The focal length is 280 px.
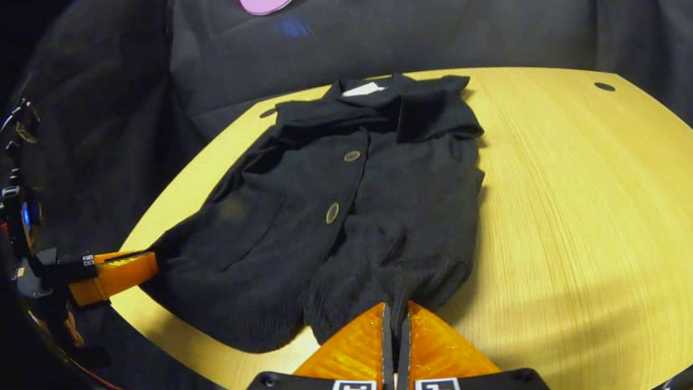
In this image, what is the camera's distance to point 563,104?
13.16 inches

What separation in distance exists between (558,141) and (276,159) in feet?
1.246

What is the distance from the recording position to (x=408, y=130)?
0.319 m

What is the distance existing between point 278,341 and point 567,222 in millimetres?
260

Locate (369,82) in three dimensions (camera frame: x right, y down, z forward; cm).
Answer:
(4.2, -27.5, 54.6)

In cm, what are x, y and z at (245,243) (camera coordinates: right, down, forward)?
(-10.3, 5.3, 26.2)

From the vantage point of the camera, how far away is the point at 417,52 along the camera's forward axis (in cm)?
63.3

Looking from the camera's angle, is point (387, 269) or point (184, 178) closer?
point (387, 269)

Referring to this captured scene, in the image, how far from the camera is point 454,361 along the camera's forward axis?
79mm

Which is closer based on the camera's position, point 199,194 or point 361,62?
point 199,194

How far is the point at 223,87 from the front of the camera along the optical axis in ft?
2.966

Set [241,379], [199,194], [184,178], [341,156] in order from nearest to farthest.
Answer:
1. [241,379]
2. [341,156]
3. [199,194]
4. [184,178]

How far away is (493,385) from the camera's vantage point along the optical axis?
2.15 inches

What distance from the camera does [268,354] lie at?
0.170 meters

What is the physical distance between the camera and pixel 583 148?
239mm

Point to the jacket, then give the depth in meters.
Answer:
(345, 221), 0.239 meters

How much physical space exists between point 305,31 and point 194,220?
2.320ft

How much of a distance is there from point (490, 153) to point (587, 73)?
0.558 metres
